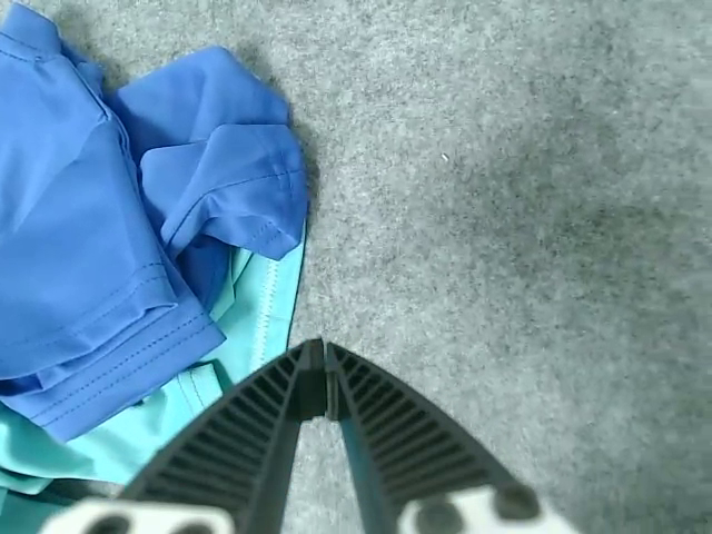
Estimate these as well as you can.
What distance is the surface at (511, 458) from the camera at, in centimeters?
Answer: I'd estimate 17.4 cm.
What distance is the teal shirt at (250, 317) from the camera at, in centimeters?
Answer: I'd estimate 17.0 cm.
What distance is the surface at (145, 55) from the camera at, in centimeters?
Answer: I'd estimate 19.5 cm.
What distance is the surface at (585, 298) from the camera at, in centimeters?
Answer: I'd estimate 16.8 cm.
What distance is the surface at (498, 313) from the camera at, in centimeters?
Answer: I'd estimate 17.2 cm.
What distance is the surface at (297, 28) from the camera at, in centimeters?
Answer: I'd estimate 18.1 cm.
